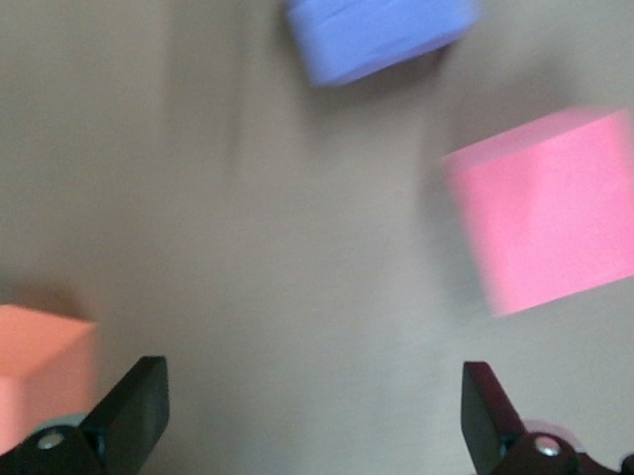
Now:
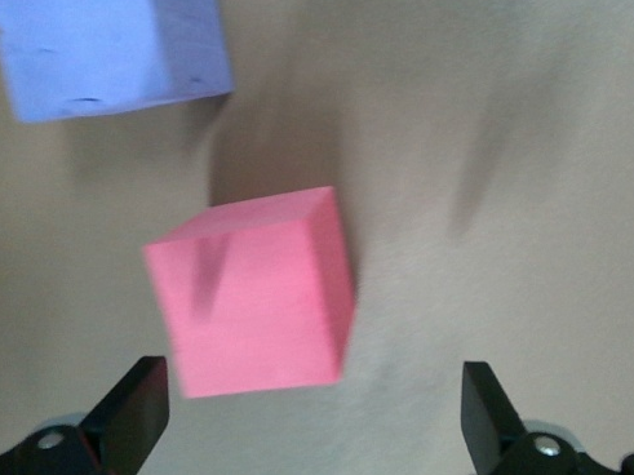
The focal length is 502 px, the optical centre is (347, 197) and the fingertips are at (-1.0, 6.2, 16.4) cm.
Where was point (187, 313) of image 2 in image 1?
[506, 227]
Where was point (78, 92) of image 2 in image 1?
[386, 37]
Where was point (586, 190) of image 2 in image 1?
out of view
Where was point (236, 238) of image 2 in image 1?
[547, 152]
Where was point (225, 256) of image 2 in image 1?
[537, 170]
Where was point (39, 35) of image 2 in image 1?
out of view
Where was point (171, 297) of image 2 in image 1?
[490, 214]
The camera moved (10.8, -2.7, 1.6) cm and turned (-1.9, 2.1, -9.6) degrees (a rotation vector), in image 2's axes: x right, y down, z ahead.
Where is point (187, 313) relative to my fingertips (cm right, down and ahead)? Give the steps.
Match in image 1: (506, 227)
Lens distortion: small
Corrected for the turn = (506, 227) rotated by (1.9, -2.1, 9.6) degrees = (480, 234)
Shift in x = 480 − 187 = 293 px
Pixels from centre = 480 − 347 = 133 px
Depth = (focal length × move right − pixels from centre × move ahead) / shift = (502 × 10.8 − 133 × 1.6) / 293 = (5421.6 − 212.8) / 293 = 5208.8 / 293 = 17.8 cm
Right of the camera = (x − centre x) × depth / focal length = (187 − 347) × 17.8 / 502 = -5.7 cm
Down from the camera = (y − centre y) × depth / focal length = (313 − 197) × 17.8 / 502 = 4.1 cm
Offset = (right, down, depth) − fingertips = (-5.7, 4.1, 17.8) − (-1.0, 6.2, 16.4) = (-4.7, -2.1, 1.4) cm
Would the fingertips close on that exact spot? no
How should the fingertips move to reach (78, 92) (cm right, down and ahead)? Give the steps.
Match in image 1: (386, 37)
Lens distortion: small
Corrected for the turn = (386, 37) rotated by (1.9, -2.1, 9.6) degrees = (396, 26)
Shift in x = 396 − 78 = 318 px
Pixels from centre = 396 − 347 = 49 px
Depth = (focal length × move right − pixels from centre × move ahead) / shift = (502 × 10.8 − 49 × 1.6) / 318 = (5421.6 − 78.4) / 318 = 5343.2 / 318 = 16.8 cm
Right of the camera = (x − centre x) × depth / focal length = (78 − 347) × 16.8 / 502 = -9.0 cm
Down from the camera = (y − centre y) × depth / focal length = (92 − 197) × 16.8 / 502 = -3.5 cm
Offset = (right, down, depth) − fingertips = (-9.0, -3.5, 16.8) − (-1.0, 6.2, 16.4) = (-8.0, -9.7, 0.4) cm
Would the fingertips close on that exact spot? no
